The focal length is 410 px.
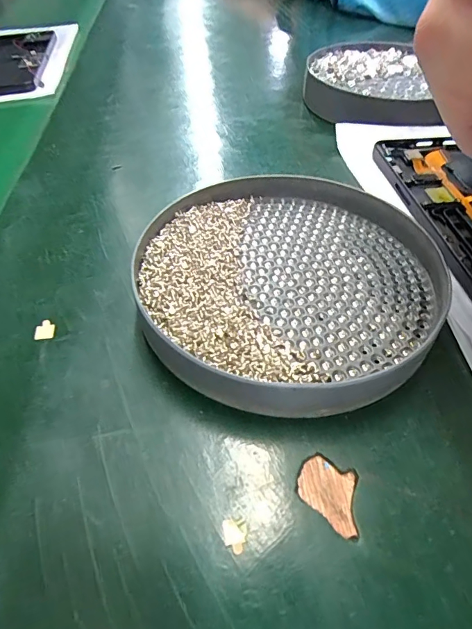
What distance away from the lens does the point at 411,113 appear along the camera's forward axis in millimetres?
255

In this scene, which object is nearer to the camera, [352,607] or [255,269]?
[352,607]

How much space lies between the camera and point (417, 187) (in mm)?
217

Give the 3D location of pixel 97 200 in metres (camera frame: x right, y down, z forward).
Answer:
(-0.071, -0.059, 0.213)

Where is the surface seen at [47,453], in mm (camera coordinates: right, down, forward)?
(-55, 41, 122)

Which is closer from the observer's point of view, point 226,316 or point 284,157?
point 226,316

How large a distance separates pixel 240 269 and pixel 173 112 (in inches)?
7.30

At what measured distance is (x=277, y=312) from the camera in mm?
150

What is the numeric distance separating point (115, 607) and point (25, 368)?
8.0cm

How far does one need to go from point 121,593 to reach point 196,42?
1566mm

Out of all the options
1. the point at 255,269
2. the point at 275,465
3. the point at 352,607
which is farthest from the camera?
the point at 255,269

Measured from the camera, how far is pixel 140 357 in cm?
14.8

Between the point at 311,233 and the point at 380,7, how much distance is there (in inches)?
15.96

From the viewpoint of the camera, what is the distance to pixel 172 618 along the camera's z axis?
3.82 inches

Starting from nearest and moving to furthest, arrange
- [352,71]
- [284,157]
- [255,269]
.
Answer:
[255,269], [284,157], [352,71]

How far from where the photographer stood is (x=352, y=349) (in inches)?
5.49

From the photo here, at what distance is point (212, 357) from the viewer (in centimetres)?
13.1

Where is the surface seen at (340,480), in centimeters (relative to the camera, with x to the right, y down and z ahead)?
(3.0, 4.8, 11.9)

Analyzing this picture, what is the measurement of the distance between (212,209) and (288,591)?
0.145 meters

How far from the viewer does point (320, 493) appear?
117mm

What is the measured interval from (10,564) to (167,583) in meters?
0.039

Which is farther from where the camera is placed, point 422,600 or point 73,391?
point 73,391

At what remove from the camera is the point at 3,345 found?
14.8 centimetres
